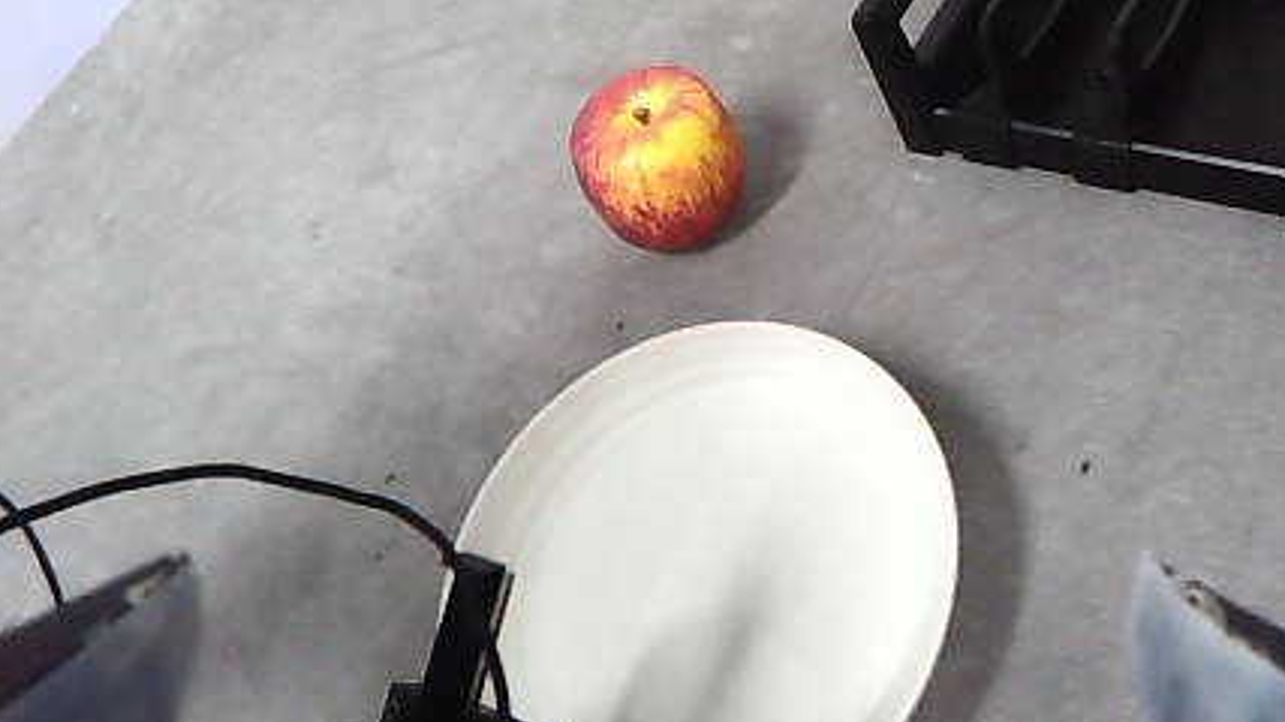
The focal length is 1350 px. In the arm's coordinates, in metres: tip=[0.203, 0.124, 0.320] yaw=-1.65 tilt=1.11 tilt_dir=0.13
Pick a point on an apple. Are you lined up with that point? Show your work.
Apple: pixel (654, 154)
Going straight down, the gripper lands: below the image
Offset right in the image ~ -0.114 m
Offset up in the image ~ 0.344 m
Image right, in the arm's axes = (cos(yaw), sin(yaw)) = (cos(-1.65), sin(-1.65)) = (-0.079, -0.997)
Image up, in the arm's axes = (-sin(yaw), cos(yaw)) = (0.997, -0.079)
Move = offset right * image right + offset up * image up = -0.114 * (-0.079, -0.997) + 0.344 * (0.997, -0.079) = (0.352, 0.086) m
New position = tip + move = (0.203, 0.124) + (0.352, 0.086) = (0.555, 0.210) m
Distance to move = sqrt(0.352**2 + 0.086**2) = 0.362 m
Lined up (within 0.02 m)? 0.362 >= 0.02, so no
